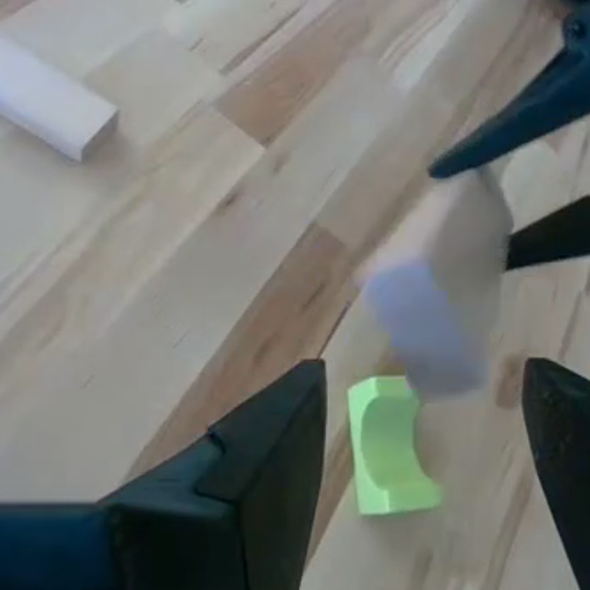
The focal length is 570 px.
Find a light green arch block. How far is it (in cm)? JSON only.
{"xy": [390, 446], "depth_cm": 27.6}
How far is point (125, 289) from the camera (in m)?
0.252
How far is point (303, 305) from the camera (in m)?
0.291
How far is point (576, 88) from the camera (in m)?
0.175
